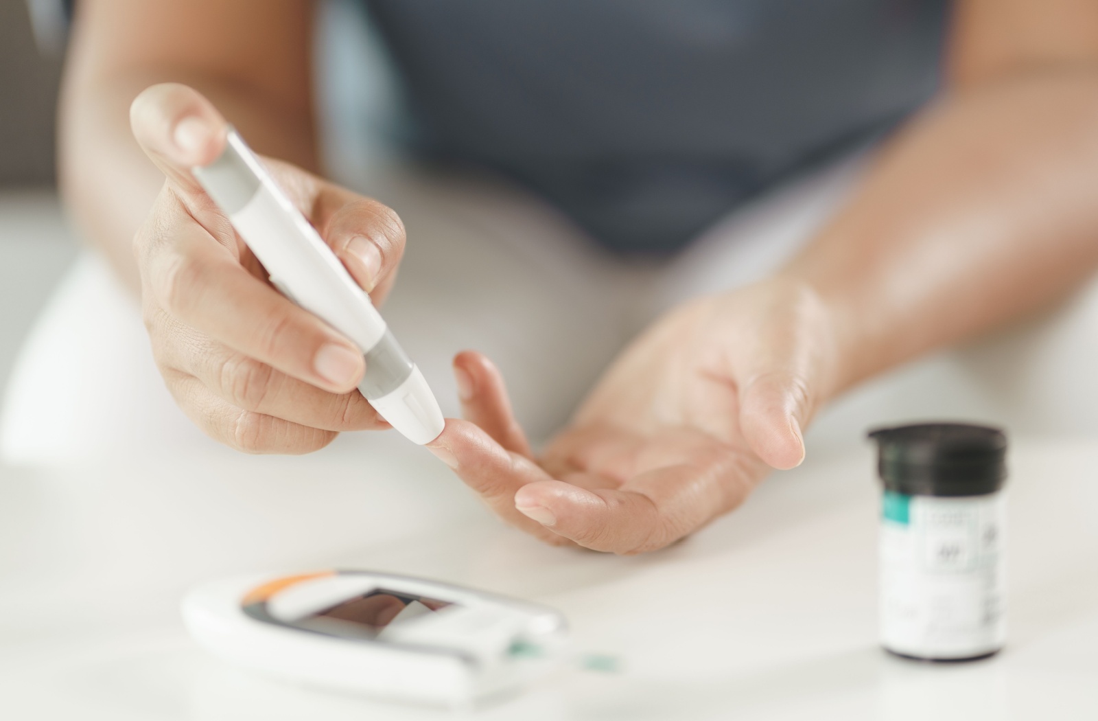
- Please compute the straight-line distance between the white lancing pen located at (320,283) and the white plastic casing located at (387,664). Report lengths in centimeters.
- about 9.0 centimeters
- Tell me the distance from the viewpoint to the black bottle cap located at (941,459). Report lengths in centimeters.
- about 35.6 centimeters
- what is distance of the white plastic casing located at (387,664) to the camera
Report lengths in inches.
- about 13.3 inches
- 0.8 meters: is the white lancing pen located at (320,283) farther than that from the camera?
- no
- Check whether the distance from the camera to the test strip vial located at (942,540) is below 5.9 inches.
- no
